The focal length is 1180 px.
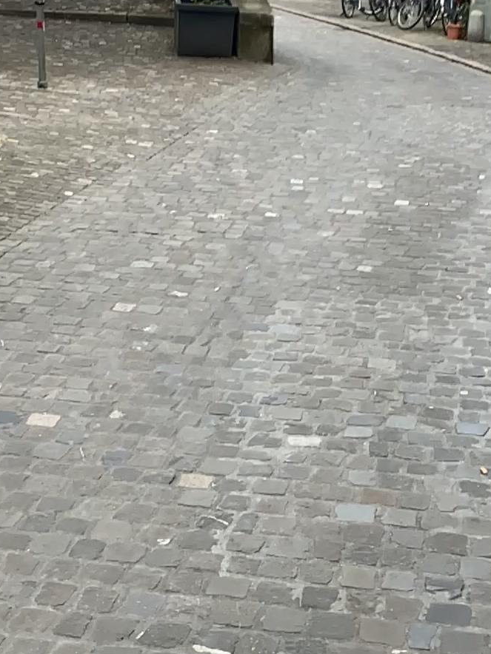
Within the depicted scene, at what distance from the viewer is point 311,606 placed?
277 cm

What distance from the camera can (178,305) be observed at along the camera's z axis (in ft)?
15.3

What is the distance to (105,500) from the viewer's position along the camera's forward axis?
3.24m

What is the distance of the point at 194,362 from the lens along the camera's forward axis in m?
4.19

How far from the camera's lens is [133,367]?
4.14 metres

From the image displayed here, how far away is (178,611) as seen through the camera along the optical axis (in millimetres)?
2739

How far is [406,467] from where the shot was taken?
3456 mm

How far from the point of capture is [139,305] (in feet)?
15.3

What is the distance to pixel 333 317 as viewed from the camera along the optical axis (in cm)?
459
